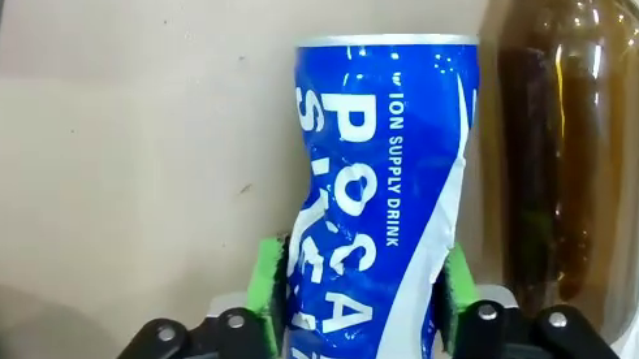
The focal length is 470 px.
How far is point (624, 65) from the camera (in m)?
0.12
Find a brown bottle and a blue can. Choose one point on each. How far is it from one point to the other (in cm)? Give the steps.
Brown bottle: at (575, 44), depth ≈ 12.1 cm
Blue can: at (384, 100), depth ≈ 10.4 cm
Offset across the image ≈ 5.9 cm
Depth offset = 12.1 - 10.4 = 1.7 cm
Total distance = √(offset across the image² + depth offset²) = √(5.9² + 1.7²) = 6.1 cm
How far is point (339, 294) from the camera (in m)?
0.11
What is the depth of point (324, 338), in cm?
11.2
